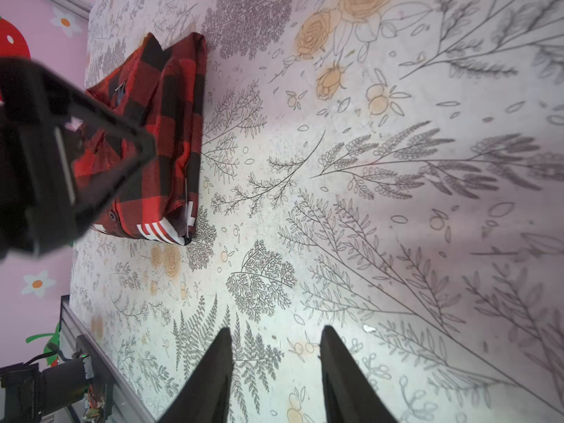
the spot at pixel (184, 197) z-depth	242 mm
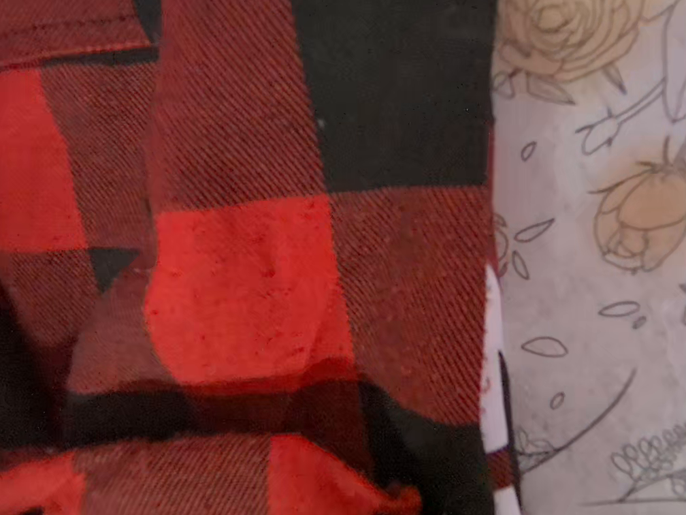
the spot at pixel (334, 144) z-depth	84 mm
